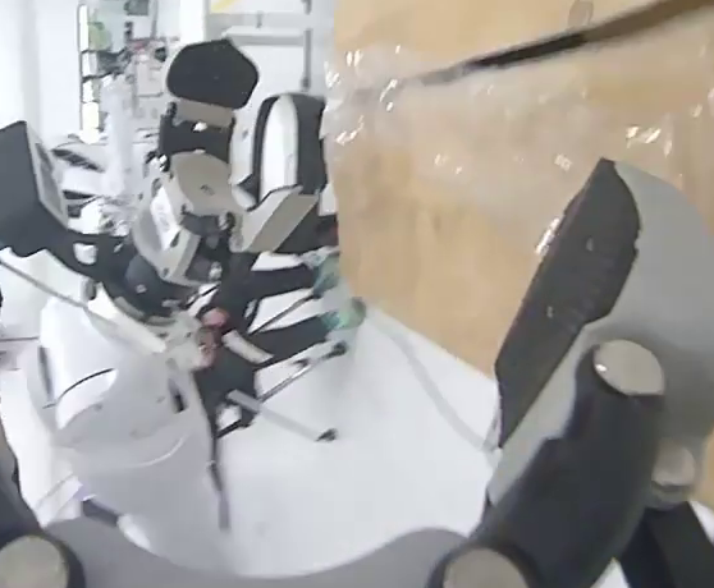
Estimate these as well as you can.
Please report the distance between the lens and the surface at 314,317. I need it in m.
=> around 2.47 m
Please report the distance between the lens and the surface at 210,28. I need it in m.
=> around 1.95 m
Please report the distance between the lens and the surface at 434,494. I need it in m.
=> around 2.05 m
